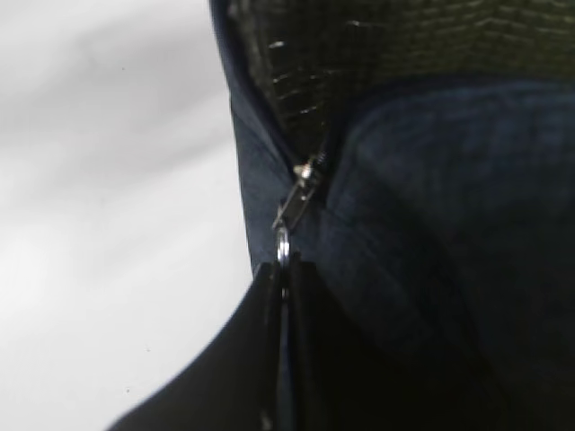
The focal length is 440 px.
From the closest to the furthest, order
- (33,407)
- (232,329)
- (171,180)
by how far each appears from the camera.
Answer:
(232,329) → (33,407) → (171,180)

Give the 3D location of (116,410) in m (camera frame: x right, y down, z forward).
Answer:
(-0.067, 0.082, 0.173)

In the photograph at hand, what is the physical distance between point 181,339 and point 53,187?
11.0 centimetres

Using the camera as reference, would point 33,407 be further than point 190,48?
No

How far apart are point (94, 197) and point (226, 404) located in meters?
0.190

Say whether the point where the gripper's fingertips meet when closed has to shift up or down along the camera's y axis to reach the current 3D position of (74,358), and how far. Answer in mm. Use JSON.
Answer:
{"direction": "down", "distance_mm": 41}

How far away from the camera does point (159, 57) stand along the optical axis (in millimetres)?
276

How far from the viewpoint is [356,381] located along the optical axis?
0.067 metres

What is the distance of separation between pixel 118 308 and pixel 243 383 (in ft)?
0.481

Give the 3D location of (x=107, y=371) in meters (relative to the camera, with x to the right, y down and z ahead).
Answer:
(-0.074, 0.070, 0.181)

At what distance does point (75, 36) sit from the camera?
28.9cm

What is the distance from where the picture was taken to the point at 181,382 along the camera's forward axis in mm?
67

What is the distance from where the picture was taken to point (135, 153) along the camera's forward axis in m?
0.239

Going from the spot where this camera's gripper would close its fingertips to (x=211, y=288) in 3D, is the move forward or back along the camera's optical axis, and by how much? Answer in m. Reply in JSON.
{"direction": "forward", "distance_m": 0.077}

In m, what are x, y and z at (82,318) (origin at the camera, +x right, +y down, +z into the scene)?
(-0.090, 0.052, 0.193)

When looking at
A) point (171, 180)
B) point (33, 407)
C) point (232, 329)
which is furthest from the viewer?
point (171, 180)

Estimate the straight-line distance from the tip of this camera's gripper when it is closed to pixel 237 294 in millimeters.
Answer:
80

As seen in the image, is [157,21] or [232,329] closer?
[232,329]

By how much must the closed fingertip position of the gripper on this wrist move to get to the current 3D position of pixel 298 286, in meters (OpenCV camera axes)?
(0.003, -0.005, -0.021)

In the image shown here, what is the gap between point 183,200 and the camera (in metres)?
0.222

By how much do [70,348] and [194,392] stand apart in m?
0.149

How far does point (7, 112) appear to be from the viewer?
0.842 ft

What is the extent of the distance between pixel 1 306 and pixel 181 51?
0.173 m

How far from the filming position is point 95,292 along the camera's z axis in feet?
0.652

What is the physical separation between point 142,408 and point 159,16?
0.948 feet

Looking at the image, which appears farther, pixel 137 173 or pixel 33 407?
pixel 137 173

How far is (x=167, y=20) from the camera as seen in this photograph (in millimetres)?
295
